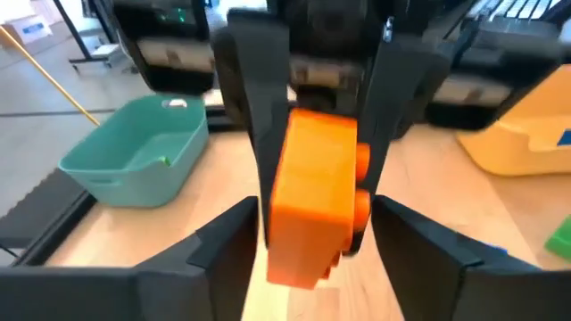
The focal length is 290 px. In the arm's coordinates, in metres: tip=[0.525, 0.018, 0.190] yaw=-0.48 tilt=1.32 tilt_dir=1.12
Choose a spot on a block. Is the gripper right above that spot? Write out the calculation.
Block: pixel (314, 193)
Spot straight below the gripper: (314, 213)
Error right in the image: about 0.001 m
Error up in the image: about -0.028 m (measured parallel to the ground, though from here the point appears above the landing spot)
Image right, in the arm's axes = (cos(yaw), sin(yaw)) = (cos(-0.48), sin(-0.48)) = (0.887, -0.462)
Image up, in the arm's axes = (-sin(yaw), cos(yaw)) = (0.462, 0.887)
Move = error right * image right + error up * image up = 0.001 * (0.887, -0.462) + (-0.028) * (0.462, 0.887) = (-0.012, -0.025) m
New position = tip + move = (0.525, 0.018) + (-0.012, -0.025) = (0.513, -0.007) m
Length of the move = sqrt((-0.012)^2 + (-0.025)^2) = 0.028 m
Lined up (within 0.02 m)? 0.028 >= 0.02, so no
